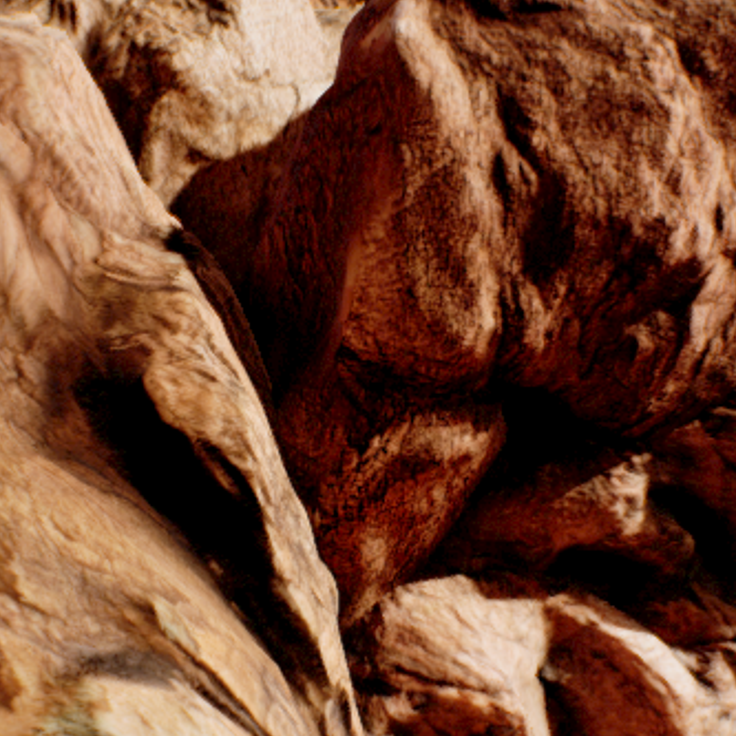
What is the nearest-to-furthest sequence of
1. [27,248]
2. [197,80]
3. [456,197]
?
[27,248] → [456,197] → [197,80]

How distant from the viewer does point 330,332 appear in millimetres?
12462

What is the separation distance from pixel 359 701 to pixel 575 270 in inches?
301

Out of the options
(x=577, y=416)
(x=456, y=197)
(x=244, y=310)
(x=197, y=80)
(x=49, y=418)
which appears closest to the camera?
(x=49, y=418)

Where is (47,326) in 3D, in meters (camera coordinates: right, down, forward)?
(-4.35, -0.55, 9.60)

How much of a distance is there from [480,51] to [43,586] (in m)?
10.3

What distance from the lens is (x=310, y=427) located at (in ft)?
38.6

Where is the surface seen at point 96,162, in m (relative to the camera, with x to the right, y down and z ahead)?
(-5.17, -3.87, 13.65)

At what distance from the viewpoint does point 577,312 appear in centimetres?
1114

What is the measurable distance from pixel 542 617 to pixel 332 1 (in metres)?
44.1

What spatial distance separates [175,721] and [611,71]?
36.2ft

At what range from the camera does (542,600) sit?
11.9 metres

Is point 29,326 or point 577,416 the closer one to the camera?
point 29,326

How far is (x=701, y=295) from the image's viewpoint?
11626 millimetres

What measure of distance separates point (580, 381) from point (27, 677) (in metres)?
9.34

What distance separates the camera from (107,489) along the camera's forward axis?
28.5ft

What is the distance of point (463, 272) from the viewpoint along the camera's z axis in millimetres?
10981

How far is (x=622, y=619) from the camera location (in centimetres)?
1136

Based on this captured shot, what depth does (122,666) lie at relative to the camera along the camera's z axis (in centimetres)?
589

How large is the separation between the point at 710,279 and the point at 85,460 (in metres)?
9.86

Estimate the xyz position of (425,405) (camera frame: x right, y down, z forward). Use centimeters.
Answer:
(92, 63, 1134)

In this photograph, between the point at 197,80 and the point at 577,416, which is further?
the point at 197,80

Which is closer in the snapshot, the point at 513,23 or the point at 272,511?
the point at 272,511
